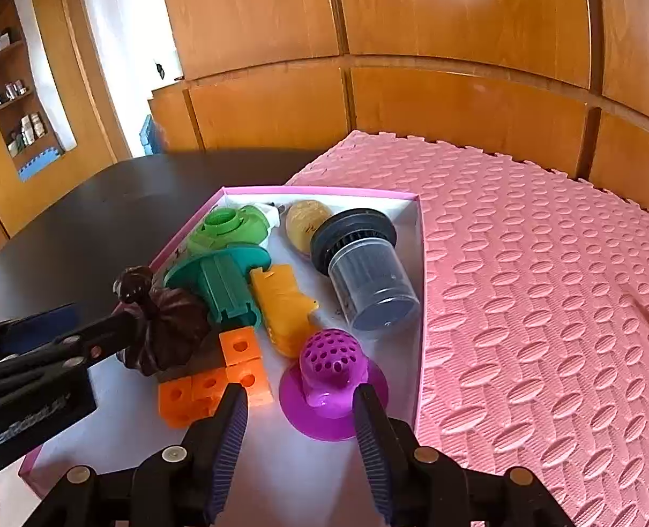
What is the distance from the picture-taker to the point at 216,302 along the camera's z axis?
0.596 feet

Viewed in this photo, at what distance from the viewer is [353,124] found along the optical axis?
53.3cm

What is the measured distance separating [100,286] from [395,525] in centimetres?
37.5

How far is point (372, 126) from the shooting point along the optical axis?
51.8cm

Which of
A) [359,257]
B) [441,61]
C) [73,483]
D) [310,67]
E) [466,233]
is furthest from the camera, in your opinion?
[310,67]

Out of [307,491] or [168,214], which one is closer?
[307,491]

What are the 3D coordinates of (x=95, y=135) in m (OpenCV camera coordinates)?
(-1.298, -0.802, 1.483)

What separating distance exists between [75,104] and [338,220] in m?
1.986

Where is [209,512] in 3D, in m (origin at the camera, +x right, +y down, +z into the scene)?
(-0.026, 0.057, 0.057)

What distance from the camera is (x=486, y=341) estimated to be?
0.624ft

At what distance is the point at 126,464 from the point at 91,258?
0.344m

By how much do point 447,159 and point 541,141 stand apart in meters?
0.163

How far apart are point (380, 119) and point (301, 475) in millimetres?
513

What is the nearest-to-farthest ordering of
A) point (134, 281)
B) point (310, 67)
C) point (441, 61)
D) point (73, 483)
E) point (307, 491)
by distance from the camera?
point (73, 483)
point (307, 491)
point (134, 281)
point (441, 61)
point (310, 67)

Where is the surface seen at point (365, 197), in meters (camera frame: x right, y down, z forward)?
(0.036, -0.058, 0.284)

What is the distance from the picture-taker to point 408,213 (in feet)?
0.916

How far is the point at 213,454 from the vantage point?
0.238 feet

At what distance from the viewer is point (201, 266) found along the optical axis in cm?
20.5

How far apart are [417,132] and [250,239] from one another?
37.6cm

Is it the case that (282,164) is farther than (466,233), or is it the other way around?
(282,164)

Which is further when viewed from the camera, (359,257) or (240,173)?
(240,173)

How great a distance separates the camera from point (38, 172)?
1232 mm

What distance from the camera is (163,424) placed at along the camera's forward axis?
0.506 ft
